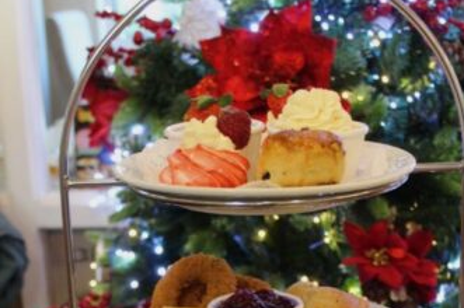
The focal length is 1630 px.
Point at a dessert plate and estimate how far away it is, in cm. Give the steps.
Position in the image: (261, 192)
Edge pixels: (121, 181), (407, 178)
Apparent size = √((407 − 121)² + (181 − 178)²) = 286 px
Actual size ≈ 19.2 cm
Distance from the camera = focal length × actual size ÷ apparent size = 1630 × 19.2 ÷ 286 = 109.4 cm
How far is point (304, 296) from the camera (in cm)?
120.7
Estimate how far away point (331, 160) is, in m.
1.109
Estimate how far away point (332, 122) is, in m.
1.165
